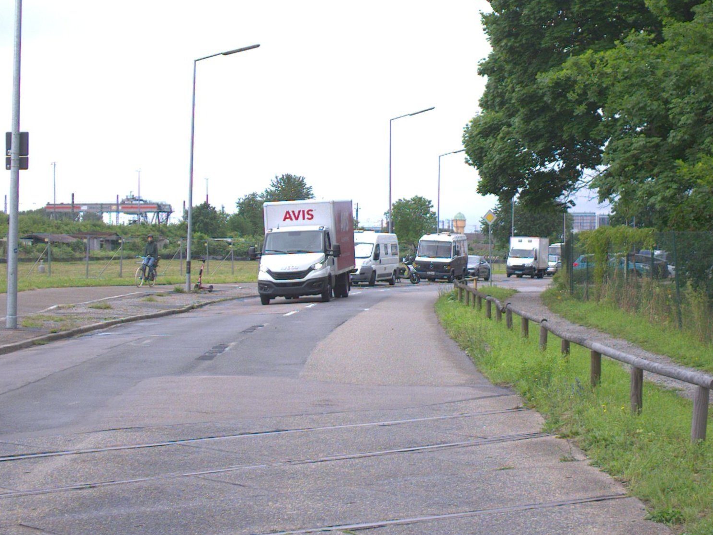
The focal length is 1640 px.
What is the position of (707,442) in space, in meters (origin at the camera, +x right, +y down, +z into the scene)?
(2.38, 1.18, 11.11)

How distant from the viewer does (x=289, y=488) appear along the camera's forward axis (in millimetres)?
10409

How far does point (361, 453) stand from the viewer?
12.3m

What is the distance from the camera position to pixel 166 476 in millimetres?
10935

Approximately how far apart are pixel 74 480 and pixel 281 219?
126 feet

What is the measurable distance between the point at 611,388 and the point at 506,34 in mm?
29227

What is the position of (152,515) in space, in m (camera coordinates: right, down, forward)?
(-1.17, 1.41, 9.45)

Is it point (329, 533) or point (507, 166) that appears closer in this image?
point (329, 533)

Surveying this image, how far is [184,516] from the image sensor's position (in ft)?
30.7

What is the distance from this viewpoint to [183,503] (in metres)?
9.78

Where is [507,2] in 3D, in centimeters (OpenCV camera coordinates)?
(393, -685, 4257)

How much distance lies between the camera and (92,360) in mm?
20963

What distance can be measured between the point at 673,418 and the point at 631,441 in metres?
1.28

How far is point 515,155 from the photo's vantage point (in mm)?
48308

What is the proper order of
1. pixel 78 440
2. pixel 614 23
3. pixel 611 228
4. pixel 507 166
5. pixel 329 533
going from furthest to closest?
pixel 507 166 > pixel 614 23 > pixel 611 228 > pixel 78 440 > pixel 329 533

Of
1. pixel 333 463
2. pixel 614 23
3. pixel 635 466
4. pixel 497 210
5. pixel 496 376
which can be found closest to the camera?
pixel 635 466

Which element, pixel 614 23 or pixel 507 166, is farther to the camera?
pixel 507 166

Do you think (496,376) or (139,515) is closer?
(139,515)

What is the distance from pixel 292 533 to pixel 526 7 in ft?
117

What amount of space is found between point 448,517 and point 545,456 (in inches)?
116

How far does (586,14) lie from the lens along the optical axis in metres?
46.3

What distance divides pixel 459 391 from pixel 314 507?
8057mm

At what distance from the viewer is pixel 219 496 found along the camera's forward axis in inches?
395
